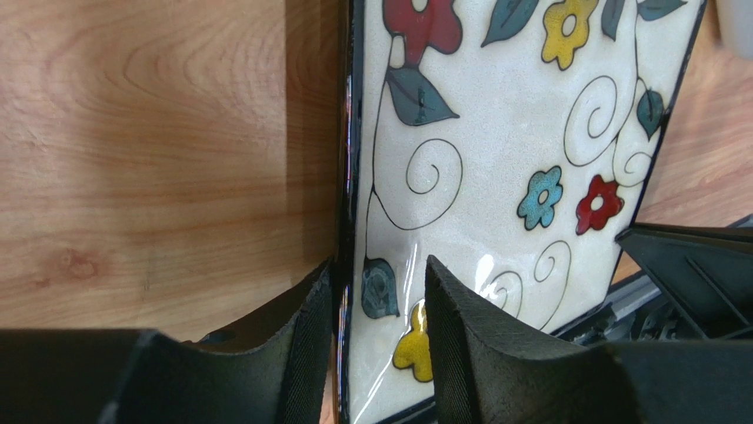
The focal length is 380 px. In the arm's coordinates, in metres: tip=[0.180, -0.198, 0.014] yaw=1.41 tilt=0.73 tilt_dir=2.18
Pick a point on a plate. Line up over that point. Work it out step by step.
Plate: at (505, 158)
Spot straight below the gripper: (378, 263)
Error right in the picture ≈ 0.065 m
Error up in the picture ≈ 0.035 m
Picture right, in the arm's axes = (cos(yaw), sin(yaw)) = (cos(1.41), sin(1.41)) = (0.160, 0.987)
Picture up, in the arm's axes = (-sin(yaw), cos(yaw)) = (-0.987, 0.160)
Move = error right × picture right + error up × picture up = 0.065 × (0.160, 0.987) + 0.035 × (-0.987, 0.160) = (-0.024, 0.070) m
Target = tip + move = (0.180, -0.198) + (-0.024, 0.070) = (0.156, -0.128) m
Length of the move = √((-0.024)² + 0.070²) = 0.074 m
Lined up before the move (within 0.02 m)? 0.074 ≥ 0.02, so no
